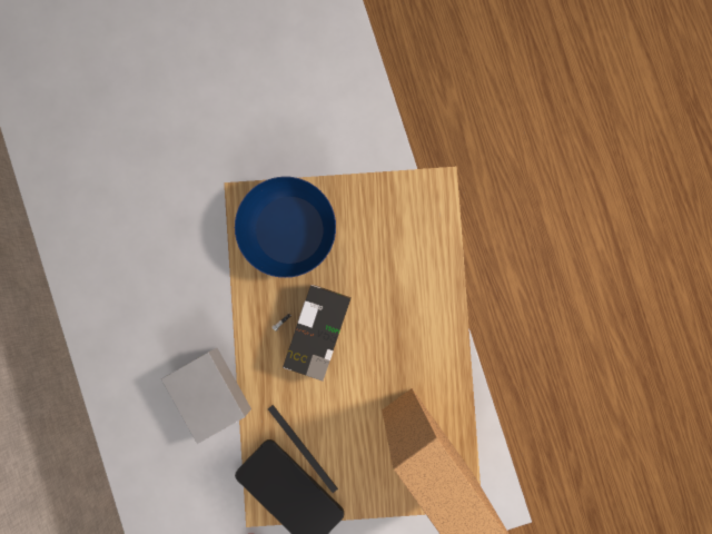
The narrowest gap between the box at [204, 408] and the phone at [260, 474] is 2 inches.
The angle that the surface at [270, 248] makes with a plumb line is 89°.
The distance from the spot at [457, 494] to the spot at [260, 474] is 12 inches.
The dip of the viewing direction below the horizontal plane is 89°.
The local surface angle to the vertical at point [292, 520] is 90°.
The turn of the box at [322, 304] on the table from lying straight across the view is 71°.
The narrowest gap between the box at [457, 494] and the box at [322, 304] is 4 inches.
